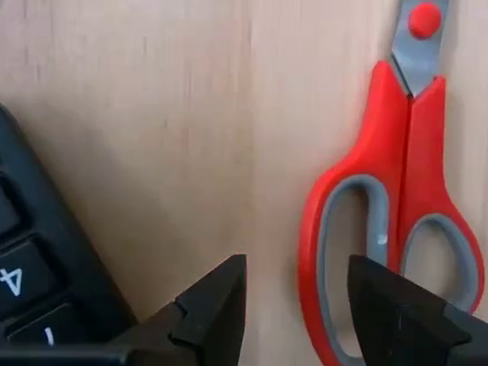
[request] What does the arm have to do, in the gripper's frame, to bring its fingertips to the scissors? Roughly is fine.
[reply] Right by 3 cm; up by 3 cm; forward by 3 cm.
